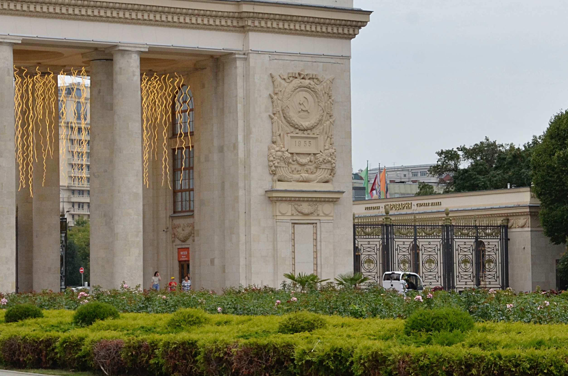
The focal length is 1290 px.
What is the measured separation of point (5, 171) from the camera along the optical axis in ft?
131

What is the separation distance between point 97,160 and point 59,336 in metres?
22.0

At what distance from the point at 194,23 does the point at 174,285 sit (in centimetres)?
871

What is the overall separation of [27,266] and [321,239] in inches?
437

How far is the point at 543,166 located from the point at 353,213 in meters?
8.78

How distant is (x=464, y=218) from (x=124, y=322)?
41.4 metres

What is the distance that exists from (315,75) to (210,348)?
88.5 feet

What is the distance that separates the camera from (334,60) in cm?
4489

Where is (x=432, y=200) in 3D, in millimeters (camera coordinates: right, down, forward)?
(7425, 623, 64693)

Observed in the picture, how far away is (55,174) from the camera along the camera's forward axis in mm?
46737

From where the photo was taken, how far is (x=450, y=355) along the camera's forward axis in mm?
15073

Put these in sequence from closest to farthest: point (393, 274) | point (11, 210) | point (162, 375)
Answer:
point (162, 375)
point (11, 210)
point (393, 274)

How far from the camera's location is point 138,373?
20052 millimetres

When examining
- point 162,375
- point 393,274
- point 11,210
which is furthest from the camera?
point 393,274

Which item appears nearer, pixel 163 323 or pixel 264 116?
pixel 163 323

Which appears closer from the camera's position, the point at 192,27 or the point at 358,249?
the point at 192,27

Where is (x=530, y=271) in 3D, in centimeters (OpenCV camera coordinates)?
(1110, 376, 5860)

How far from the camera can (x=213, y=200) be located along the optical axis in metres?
44.0

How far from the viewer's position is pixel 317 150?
44428 millimetres

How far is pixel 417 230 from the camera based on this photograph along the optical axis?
2178 inches

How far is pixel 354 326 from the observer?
18847 millimetres

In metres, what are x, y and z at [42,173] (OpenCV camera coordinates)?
(-8.72, -0.52, 46.51)

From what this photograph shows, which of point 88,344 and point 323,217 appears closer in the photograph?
point 88,344
